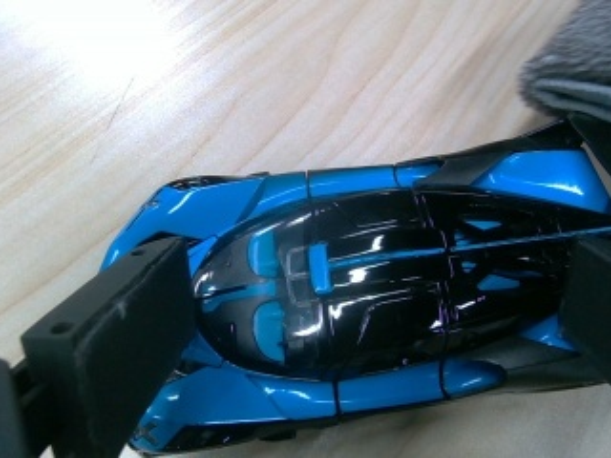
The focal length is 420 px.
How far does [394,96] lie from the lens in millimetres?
154

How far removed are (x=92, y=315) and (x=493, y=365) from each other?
8.1 centimetres

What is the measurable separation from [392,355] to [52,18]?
189 mm

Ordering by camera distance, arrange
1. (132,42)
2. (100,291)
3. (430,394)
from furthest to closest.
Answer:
(132,42), (430,394), (100,291)

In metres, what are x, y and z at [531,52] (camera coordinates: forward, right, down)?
(0.161, 0.092, -0.072)

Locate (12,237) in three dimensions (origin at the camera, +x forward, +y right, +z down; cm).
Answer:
(13.7, -9.2, 0.3)

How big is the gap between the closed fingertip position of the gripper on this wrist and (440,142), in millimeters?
59

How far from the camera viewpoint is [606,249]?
74 mm

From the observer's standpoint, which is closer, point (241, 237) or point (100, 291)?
point (100, 291)

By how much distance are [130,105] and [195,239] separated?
0.08 meters

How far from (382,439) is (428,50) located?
0.465 feet

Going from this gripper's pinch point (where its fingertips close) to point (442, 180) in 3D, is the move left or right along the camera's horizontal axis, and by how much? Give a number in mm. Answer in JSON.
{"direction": "right", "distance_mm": 18}

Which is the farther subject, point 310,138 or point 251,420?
point 310,138

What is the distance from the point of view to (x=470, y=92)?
153 mm

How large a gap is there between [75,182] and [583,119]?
0.515 feet

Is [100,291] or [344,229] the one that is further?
[344,229]

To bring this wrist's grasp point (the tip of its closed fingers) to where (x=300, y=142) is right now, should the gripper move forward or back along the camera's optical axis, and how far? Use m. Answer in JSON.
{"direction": "forward", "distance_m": 0.035}

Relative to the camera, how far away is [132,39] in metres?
0.17

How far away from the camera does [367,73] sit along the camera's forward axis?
0.16 metres

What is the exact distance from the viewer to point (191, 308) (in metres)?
0.10

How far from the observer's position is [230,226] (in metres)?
0.11

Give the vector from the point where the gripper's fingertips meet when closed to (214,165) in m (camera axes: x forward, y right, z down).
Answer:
(0.032, -0.049, -0.029)

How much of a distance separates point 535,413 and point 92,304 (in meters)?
0.11

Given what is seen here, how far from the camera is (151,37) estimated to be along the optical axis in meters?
0.17

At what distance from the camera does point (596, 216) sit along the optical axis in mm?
100

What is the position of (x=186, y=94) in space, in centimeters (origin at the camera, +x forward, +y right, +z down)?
(15.8, -4.4, -5.0)

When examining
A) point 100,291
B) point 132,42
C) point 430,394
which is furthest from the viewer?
point 132,42
